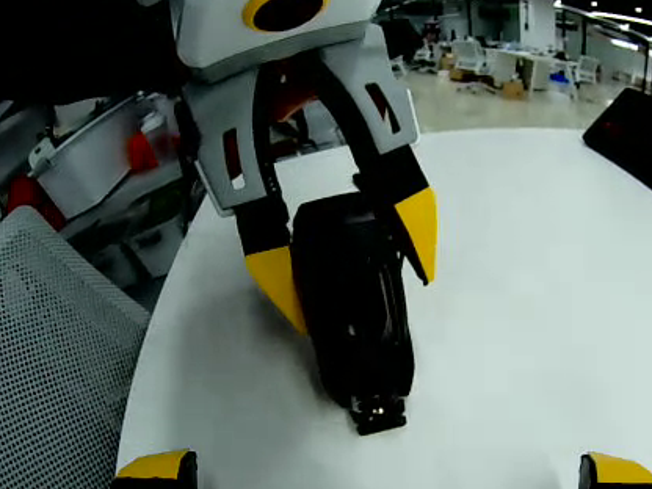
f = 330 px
**Question:** The point at (508,110) is how far from the tape measure @ (354,293)? (in centimetres) Number only.
**Answer:** 342.6

**Question:** Depth comparison between the tape measure @ (354,293) and the point at (170,202): which is farther?
**Answer:** point at (170,202)

**Question:** Give an estimate of the distance between the point at (441,144) and the point at (375,477). (in centimetres) Number only.
**Answer:** 41.9

**Question:** camera to the point at (441,144) distance pls
(in centimetres) Number only.
**Answer:** 43.1

